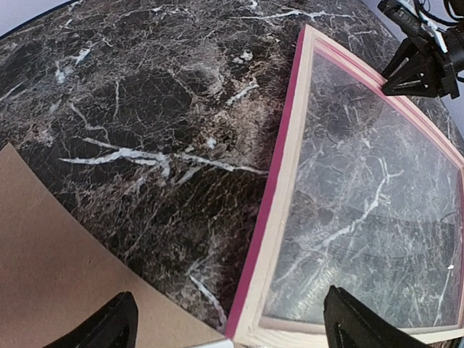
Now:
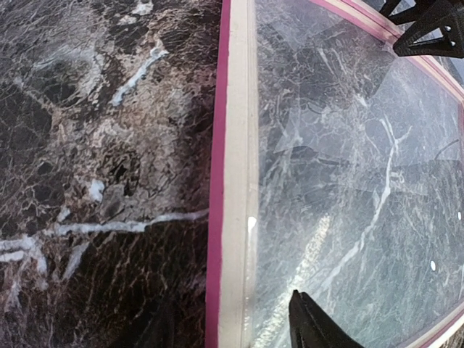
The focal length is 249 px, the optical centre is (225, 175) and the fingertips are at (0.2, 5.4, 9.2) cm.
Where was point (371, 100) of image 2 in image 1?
[374, 144]
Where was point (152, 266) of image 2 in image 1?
[232, 191]
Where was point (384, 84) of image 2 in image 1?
[387, 137]
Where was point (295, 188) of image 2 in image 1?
[315, 177]
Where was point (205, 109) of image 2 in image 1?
[274, 122]
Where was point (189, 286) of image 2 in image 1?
[248, 209]
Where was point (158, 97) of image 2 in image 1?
[251, 108]
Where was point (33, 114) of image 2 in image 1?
[180, 93]
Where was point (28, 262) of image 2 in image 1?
[157, 168]
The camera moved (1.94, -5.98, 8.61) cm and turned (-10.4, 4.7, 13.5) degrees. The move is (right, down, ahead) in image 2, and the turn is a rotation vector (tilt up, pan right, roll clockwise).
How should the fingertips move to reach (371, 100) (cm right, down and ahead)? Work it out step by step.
Same point in image 1: (374, 144)
Lens distortion: too large to triangulate
Depth by eye ≈ 17.0 cm
Right of the camera ≈ 11.7 cm
Down from the camera ≈ -6.0 cm
From the fingertips = (right, down, depth) - fingertips = (11.7, -6.0, 17.0) - (0.2, 5.4, 9.2) = (11.5, -11.4, 7.8) cm
If I closed now, would that point be between the fingertips? no
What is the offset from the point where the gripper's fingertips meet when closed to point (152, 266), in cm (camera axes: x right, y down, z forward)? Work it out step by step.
Same point in image 1: (232, 191)
Lens distortion: noticeable, but triangulation still works here
Corrected for the turn = (232, 191) rotated by (10.4, -4.7, -13.5) degrees = (210, 146)
Shift in y = 146 - 266 = -120 px
Pixels from centre = 146 - 175 = -29 px
Depth = (focal length * move down - pixels from centre * move ahead) / shift = (249 * (-5.98) - (-29) * 8.61) / (-120) = (-1489.02 - (-249.69)) / (-120) = -1239.33 / (-120) = 10.3 cm
Right of the camera ≈ -3.3 cm
Down from the camera ≈ 4.1 cm
From the fingertips = (right, down, depth) - fingertips = (-3.3, 4.1, 10.3) - (0.2, 5.4, 9.2) = (-3.5, -1.3, 1.1) cm
If I closed now, would that point be between the fingertips? maybe
